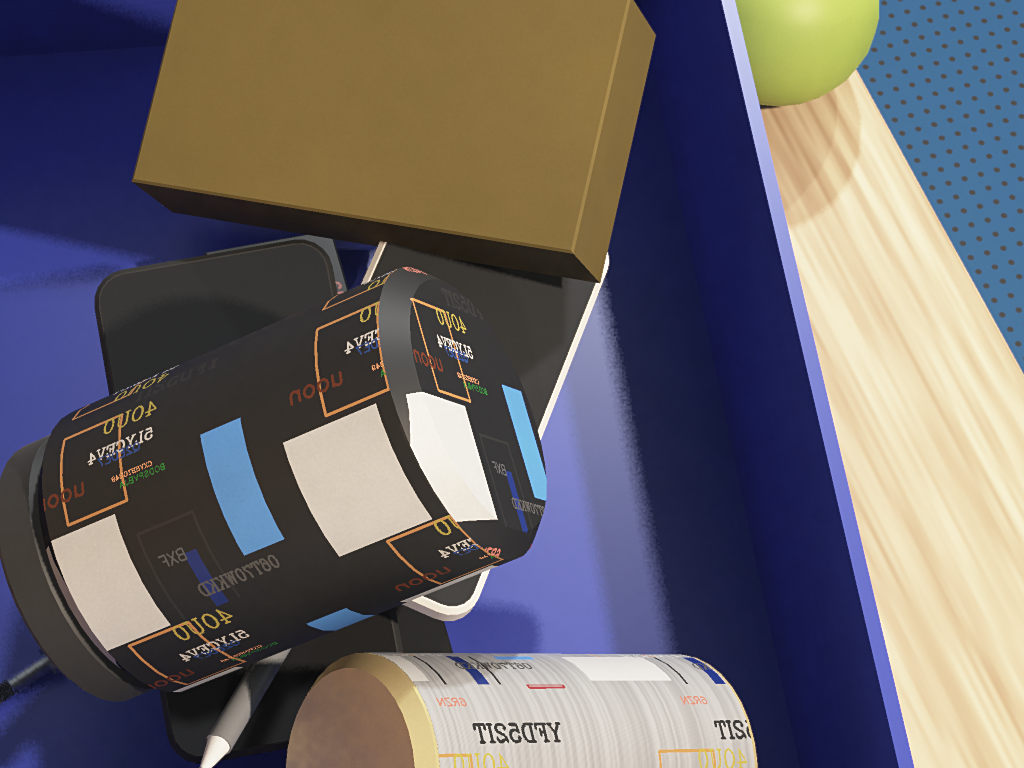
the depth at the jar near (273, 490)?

Around 0.818 metres.

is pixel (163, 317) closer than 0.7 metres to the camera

No.

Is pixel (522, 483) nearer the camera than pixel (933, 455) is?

Yes.

